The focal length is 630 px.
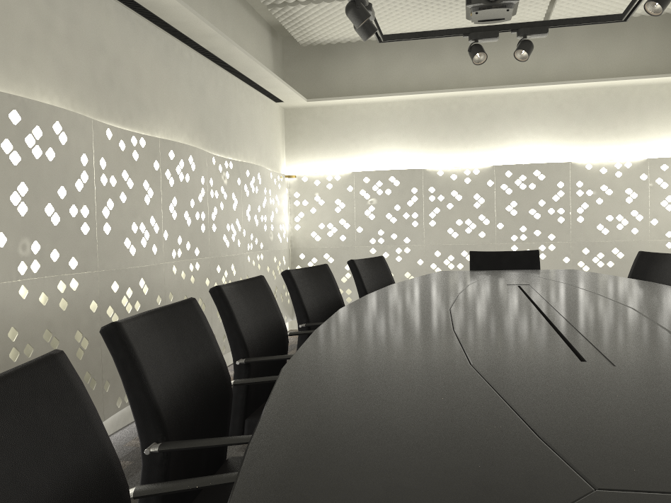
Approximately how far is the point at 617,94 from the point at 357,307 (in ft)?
13.5

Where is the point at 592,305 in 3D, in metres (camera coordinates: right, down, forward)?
(0.78, 0.17, 1.90)

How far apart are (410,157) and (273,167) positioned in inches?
47.1

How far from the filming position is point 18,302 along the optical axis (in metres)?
2.24

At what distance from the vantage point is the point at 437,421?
2.66 ft

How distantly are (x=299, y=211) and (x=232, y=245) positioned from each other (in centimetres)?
147

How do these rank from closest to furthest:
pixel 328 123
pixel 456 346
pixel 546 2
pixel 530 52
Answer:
pixel 456 346 → pixel 530 52 → pixel 546 2 → pixel 328 123

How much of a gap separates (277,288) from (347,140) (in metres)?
1.48

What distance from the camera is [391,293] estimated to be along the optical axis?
7.91 ft

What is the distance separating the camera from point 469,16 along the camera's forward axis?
4.12 metres

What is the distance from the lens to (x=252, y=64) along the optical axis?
164 inches

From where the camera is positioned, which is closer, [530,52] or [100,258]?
[100,258]

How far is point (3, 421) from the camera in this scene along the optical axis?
69 centimetres

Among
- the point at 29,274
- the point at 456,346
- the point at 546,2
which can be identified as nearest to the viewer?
the point at 456,346

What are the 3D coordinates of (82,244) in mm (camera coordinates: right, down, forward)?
(-1047, -29, 2604)

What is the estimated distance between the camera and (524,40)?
3.69 meters

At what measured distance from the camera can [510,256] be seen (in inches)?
150

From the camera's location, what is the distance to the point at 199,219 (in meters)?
3.74

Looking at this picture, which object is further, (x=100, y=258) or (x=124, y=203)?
(x=124, y=203)

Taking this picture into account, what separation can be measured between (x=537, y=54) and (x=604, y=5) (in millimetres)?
751

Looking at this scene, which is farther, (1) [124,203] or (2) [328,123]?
(2) [328,123]

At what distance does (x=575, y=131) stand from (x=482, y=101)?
0.81m

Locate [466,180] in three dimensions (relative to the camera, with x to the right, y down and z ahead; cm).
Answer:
(113, -61, 541)
